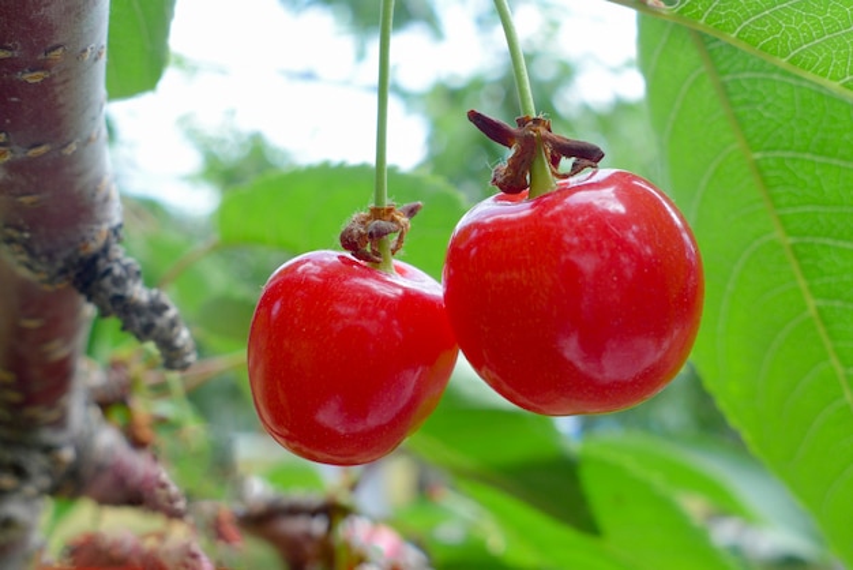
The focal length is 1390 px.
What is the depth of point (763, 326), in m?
0.168
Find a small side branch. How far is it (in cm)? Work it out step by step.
Position in the image: (134, 303)
Endpoints: (87, 257), (192, 362)
Apparent size = √((192 - 87)² + (362 - 257)²) = 148 px
Real size ≈ 1.6 cm
Distance from the camera = focal length · real size / apparent size = 1390 · 1.6 / 148 = 15.0 cm
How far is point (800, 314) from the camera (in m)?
0.163
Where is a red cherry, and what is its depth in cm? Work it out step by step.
Position in the image: (575, 293)
Endpoints: (447, 307), (701, 280)
Apparent size = √((701 - 447)² + (307 - 280)²) = 255 px
Real size ≈ 2.2 cm
Distance from the camera = focal length · real size / apparent size = 1390 · 2.2 / 255 = 12.0 cm
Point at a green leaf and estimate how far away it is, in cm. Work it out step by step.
Position in the image: (333, 206)
Endpoints: (221, 206), (463, 212)
Apparent size = √((463 - 221)² + (212 - 206)²) = 242 px
Real size ≈ 3.5 cm
Distance from the camera = focal length · real size / apparent size = 1390 · 3.5 / 242 = 20.1 cm
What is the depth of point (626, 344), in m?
0.120
